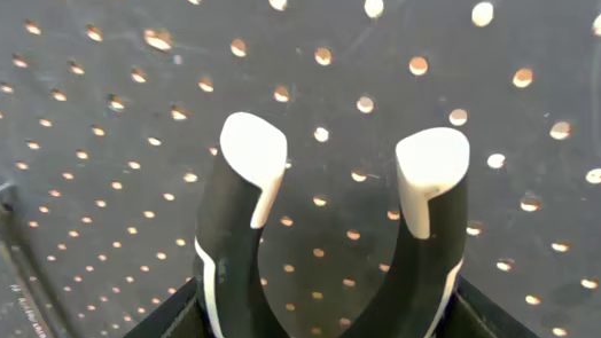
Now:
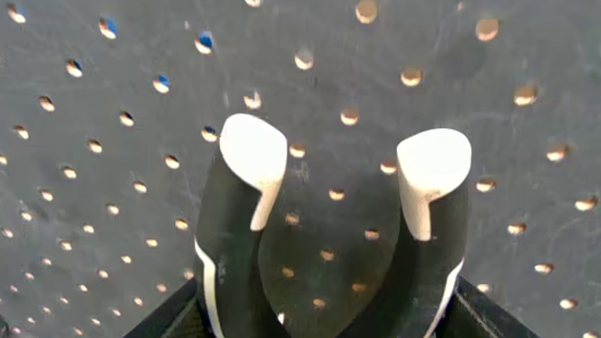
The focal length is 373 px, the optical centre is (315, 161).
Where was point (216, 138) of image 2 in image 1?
hidden
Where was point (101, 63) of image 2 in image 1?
[177, 254]
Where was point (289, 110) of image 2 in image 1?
[285, 290]
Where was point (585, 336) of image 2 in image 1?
out of view
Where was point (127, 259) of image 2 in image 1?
out of view
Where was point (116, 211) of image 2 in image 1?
hidden
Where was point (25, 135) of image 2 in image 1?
[130, 277]
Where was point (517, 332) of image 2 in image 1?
on the gripper
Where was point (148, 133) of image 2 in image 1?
hidden
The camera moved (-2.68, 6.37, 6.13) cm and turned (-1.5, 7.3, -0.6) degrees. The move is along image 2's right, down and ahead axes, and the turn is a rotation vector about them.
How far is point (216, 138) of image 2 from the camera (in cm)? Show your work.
In image 1: hidden, so can't triangulate
Estimated depth ≈ 10.5 cm
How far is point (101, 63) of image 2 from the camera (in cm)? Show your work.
In image 1: (177, 254)
Lens distortion: small
With the camera's turn undone = (177, 254) rotated by (1.5, -7.3, 0.6) degrees = (120, 247)
Parallax in y = 247 - 63 = 184 px
Pixels from centre = 247 - 161 = 86 px
Depth = (focal length · move down - pixels from centre · move ahead) / parallax = (373 · 6.37 - 86 · 6.13) / 184 = (2376.01 - 527.18) / 184 = 1848.83 / 184 = 10.0 cm
